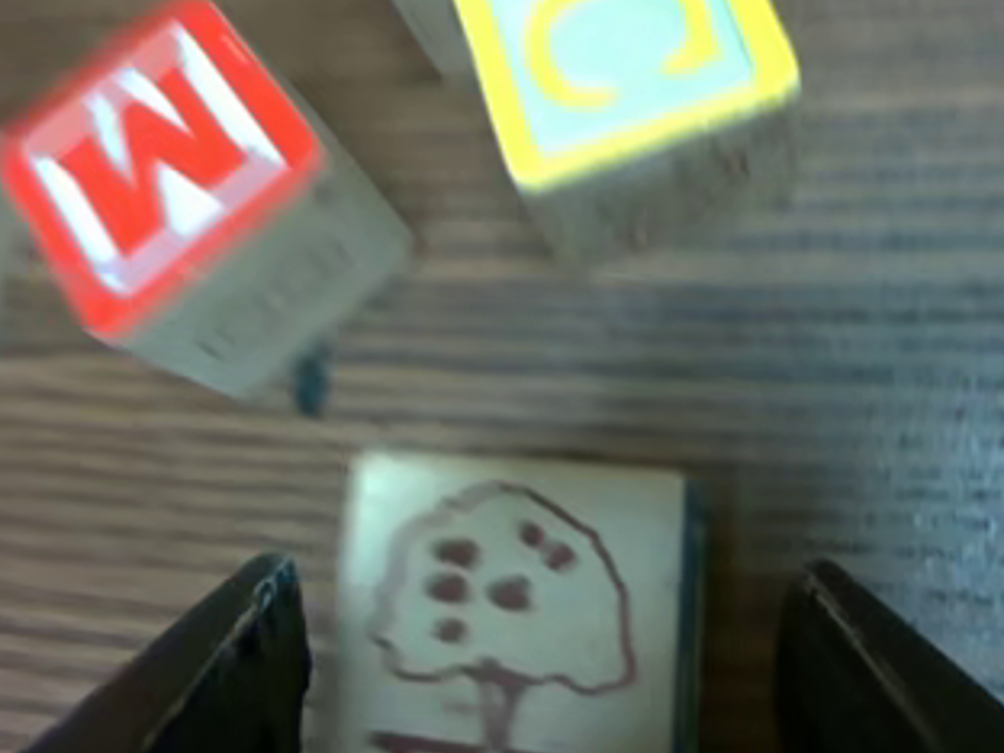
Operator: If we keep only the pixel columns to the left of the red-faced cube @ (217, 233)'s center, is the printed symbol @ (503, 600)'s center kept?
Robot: no
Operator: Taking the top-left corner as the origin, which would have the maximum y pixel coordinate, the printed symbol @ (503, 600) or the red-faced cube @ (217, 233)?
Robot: the printed symbol
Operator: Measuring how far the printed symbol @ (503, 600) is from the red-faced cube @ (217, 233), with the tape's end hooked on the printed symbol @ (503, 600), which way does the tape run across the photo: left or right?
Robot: left
